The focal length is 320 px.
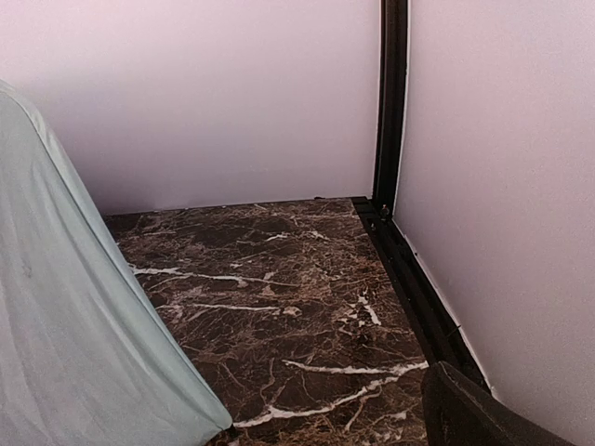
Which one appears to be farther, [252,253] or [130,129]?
[130,129]

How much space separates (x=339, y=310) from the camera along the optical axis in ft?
0.937

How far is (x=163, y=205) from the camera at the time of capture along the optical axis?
504 mm

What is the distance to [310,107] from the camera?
451 mm

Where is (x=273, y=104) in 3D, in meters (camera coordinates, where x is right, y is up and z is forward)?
(-0.022, 0.174, 0.444)

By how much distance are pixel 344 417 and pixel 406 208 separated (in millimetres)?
333

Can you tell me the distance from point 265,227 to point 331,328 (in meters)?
0.185

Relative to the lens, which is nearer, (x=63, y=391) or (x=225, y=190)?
(x=63, y=391)

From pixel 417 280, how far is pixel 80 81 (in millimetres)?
552

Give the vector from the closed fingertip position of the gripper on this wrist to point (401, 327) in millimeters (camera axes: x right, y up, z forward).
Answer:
(100, -41, 170)

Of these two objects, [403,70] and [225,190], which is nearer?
[403,70]

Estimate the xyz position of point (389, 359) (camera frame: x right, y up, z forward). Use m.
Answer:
(0.081, -0.110, 0.235)

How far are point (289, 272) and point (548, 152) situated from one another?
0.269 m

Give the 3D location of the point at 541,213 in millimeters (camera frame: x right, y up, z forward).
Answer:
(192, 8, 190)

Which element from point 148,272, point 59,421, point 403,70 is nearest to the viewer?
point 59,421

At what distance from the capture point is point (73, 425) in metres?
0.170

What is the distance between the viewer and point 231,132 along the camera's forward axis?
0.460 metres

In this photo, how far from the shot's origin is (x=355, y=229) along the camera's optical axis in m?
0.406

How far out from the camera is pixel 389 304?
28.9cm

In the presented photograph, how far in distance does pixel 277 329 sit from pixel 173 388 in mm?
105

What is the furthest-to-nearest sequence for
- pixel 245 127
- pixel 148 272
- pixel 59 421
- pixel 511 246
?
1. pixel 245 127
2. pixel 148 272
3. pixel 511 246
4. pixel 59 421

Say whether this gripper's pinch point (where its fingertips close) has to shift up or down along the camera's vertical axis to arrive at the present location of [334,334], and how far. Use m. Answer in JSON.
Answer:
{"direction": "down", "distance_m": 0.044}

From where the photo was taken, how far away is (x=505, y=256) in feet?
0.773

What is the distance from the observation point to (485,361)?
0.822ft

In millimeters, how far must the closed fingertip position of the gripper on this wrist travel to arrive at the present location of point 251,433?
133

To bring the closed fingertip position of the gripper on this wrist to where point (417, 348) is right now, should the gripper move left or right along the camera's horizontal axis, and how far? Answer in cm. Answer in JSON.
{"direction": "right", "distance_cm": 10.9}

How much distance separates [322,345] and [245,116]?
33.8cm
